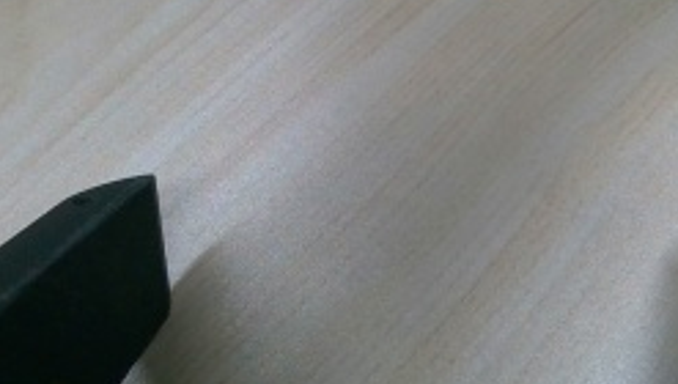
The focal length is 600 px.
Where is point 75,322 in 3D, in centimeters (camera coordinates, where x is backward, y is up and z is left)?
(-6.8, -1.4, 2.8)

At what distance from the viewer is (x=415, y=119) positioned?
111 mm

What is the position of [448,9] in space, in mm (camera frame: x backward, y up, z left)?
(-120, 38, -23)

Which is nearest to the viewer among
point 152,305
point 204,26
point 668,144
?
point 152,305

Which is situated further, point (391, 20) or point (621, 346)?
point (391, 20)

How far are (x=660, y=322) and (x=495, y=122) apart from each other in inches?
1.74

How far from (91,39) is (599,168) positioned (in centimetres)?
10.3

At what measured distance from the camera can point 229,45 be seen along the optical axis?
0.121 m

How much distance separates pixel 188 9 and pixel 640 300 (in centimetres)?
10.3

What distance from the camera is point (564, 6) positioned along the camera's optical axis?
11.8 cm

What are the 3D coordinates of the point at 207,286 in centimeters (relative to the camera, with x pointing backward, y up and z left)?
(-10.2, -1.5, 2.1)

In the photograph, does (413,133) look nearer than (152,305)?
No

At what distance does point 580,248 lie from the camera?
0.098 meters

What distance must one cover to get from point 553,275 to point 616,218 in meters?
0.016

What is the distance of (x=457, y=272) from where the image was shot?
0.323ft

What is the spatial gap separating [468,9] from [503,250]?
0.052 metres

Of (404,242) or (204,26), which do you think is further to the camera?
(204,26)

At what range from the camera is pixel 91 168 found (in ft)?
0.370

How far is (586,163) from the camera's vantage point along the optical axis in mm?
104

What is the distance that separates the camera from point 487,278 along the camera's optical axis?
0.097 metres

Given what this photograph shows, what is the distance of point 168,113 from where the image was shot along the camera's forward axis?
0.116 m

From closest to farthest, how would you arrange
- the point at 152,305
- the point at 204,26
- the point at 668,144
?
the point at 152,305 → the point at 668,144 → the point at 204,26
